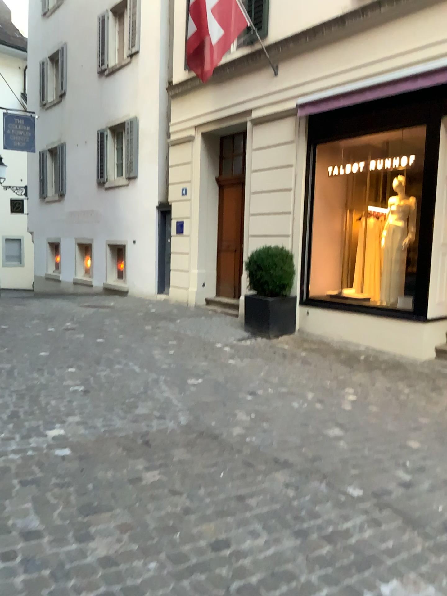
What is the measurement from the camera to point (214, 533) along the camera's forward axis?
2238 millimetres

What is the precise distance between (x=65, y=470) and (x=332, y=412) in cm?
231

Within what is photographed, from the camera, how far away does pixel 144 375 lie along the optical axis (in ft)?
15.5

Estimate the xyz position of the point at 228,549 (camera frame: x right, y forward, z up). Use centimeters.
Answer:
(2, 213, -111)

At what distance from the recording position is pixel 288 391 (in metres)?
4.61

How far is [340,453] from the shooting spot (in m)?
3.32

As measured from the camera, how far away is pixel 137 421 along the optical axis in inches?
139

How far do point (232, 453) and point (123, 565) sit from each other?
49.5 inches

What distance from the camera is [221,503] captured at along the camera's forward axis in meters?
2.51

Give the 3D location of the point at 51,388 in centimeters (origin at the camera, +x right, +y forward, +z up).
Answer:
(-139, 402, -79)

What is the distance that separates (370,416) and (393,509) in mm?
1564

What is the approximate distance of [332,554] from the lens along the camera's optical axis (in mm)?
2172

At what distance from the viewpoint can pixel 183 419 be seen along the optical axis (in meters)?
3.68

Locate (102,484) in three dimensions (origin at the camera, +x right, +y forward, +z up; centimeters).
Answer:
(-62, 257, -100)

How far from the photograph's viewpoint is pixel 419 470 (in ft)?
10.4

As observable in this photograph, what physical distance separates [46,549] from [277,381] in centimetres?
312
